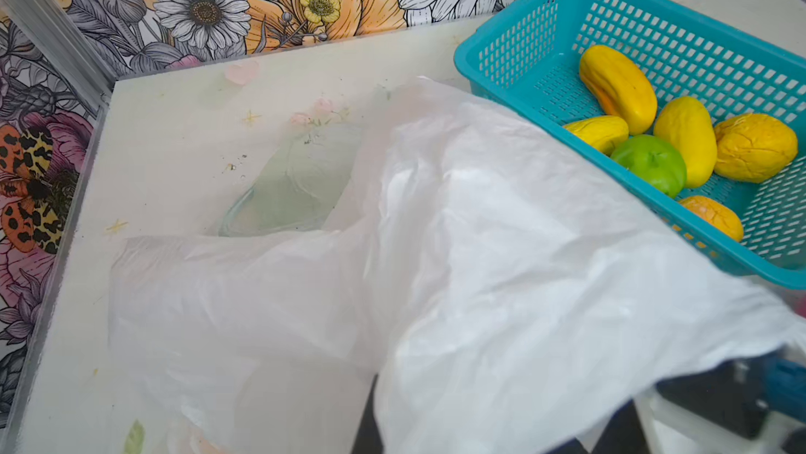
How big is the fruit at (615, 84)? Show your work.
Actual size ≈ 12.0 cm
Edge pixels: (584, 52), (652, 121)
Apparent size = √((652 − 584)² + (121 − 52)²) = 97 px
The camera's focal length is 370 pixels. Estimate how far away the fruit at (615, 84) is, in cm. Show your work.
Distance = focal length × actual size ÷ apparent size = 370 × 12.0 ÷ 97 = 45.8 cm
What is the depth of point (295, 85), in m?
0.54
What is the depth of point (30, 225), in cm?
43.3
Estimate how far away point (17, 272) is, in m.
0.41
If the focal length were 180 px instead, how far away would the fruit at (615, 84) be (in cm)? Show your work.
Distance = focal length × actual size ÷ apparent size = 180 × 12.0 ÷ 97 = 22.3 cm
